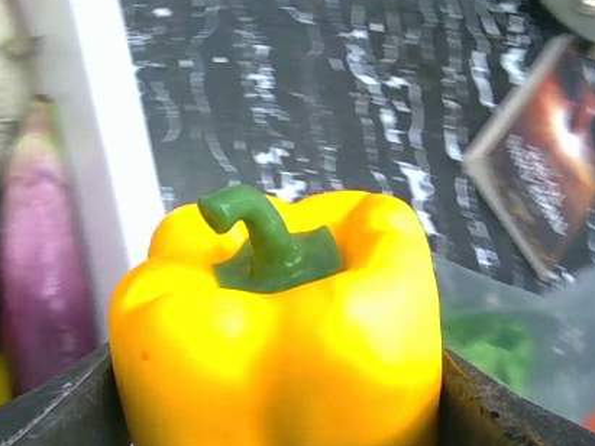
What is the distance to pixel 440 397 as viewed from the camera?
0.118 m

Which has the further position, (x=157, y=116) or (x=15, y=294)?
(x=157, y=116)

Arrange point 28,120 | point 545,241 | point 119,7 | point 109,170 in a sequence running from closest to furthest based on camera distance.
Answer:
point 109,170
point 28,120
point 119,7
point 545,241

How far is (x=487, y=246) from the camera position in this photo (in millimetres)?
562

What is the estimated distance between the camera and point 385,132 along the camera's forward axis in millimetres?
517

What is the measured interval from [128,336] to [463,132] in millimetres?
504

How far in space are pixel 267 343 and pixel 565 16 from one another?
0.635 m

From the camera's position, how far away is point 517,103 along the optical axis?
597 millimetres

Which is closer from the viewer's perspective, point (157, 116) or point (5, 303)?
point (5, 303)

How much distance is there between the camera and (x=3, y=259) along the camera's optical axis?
0.870 feet

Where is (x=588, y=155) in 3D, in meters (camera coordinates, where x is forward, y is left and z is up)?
(0.652, -0.299, 0.068)

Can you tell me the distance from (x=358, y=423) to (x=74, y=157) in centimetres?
21.0

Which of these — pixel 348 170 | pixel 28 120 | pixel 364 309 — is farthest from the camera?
pixel 348 170

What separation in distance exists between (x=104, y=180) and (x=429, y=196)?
13.41 inches

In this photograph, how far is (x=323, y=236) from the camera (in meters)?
0.120

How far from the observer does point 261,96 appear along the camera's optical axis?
458 millimetres

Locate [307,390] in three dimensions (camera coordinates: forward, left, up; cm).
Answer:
(10.1, -0.2, -2.7)

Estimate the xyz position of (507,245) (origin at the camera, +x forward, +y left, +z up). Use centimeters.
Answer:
(57.7, -19.3, -2.1)

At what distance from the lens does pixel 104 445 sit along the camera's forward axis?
0.108 metres

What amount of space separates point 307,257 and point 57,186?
19.3cm

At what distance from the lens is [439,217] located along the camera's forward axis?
1.757ft

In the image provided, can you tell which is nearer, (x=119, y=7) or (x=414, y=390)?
(x=414, y=390)

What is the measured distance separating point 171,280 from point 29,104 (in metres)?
0.213
